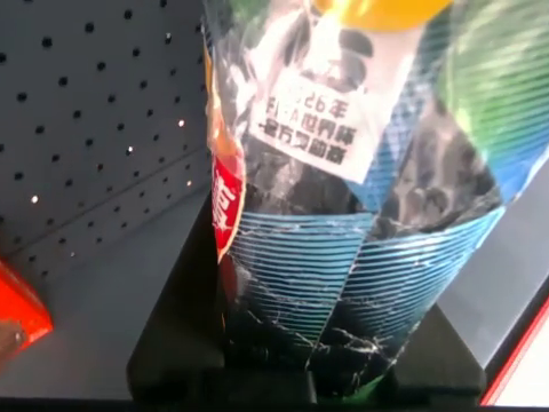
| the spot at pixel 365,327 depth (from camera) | 63 mm. |
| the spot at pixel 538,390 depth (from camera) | 315 mm. |
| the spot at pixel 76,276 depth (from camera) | 307 mm. |
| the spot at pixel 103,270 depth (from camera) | 313 mm. |
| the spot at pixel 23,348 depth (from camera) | 267 mm. |
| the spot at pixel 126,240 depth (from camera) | 333 mm. |
